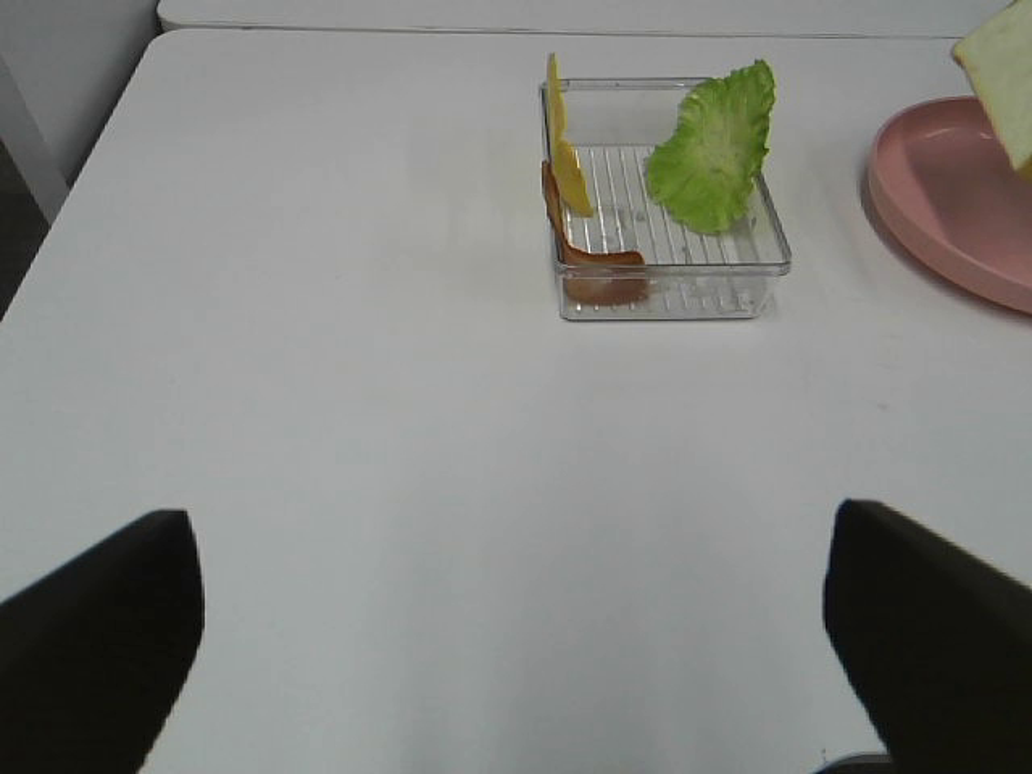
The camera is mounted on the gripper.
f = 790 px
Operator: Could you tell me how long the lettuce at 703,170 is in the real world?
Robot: Maybe 0.099 m.
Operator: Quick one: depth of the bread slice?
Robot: It's 0.447 m away.
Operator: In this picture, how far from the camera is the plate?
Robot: The depth is 0.553 m.
